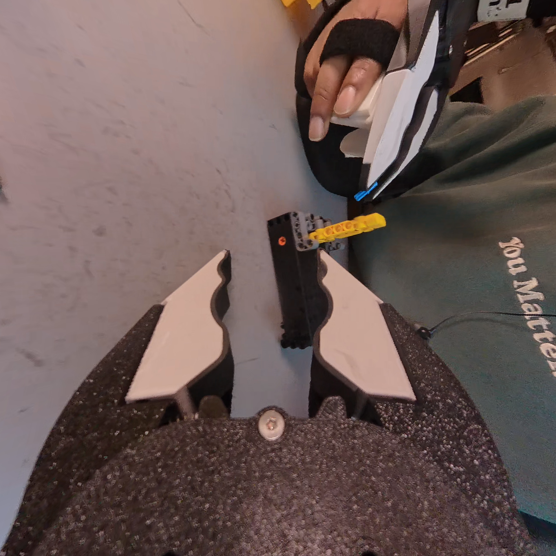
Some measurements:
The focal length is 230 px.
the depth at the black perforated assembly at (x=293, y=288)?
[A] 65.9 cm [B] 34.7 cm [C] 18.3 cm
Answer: [C] 18.3 cm
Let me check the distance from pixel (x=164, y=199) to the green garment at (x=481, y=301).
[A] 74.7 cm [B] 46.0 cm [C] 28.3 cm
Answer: [C] 28.3 cm
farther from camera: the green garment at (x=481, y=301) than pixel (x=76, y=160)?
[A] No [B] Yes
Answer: [B] Yes
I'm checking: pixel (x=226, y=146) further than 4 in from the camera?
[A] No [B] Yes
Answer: [B] Yes
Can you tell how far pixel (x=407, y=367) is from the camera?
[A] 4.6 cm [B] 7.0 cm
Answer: [B] 7.0 cm
